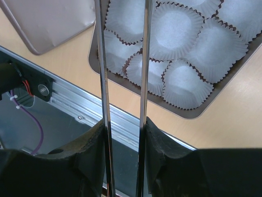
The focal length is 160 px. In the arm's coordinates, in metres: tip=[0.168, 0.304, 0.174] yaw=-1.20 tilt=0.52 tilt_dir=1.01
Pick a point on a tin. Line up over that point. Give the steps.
Tin: pixel (192, 115)
Spot straight below the gripper: (155, 75)
Offset right in the image ≈ 0.067 m
Offset up in the image ≈ -0.066 m
Image right, in the arm's axes = (cos(yaw), sin(yaw)) = (cos(-1.20), sin(-1.20)) = (0.362, -0.932)
Image up, in the arm's axes = (-sin(yaw), cos(yaw)) = (0.932, 0.362)
Move = offset right × image right + offset up × image up = 0.067 × (0.362, -0.932) + (-0.066) × (0.932, 0.362) = (-0.037, -0.086) m
New position = tip + move = (0.168, 0.304) + (-0.037, -0.086) = (0.131, 0.218) m
Distance to move = √((-0.037)² + (-0.086)²) = 0.094 m
Lined up before moving (within 0.02 m)? 0.094 ≥ 0.02, so no
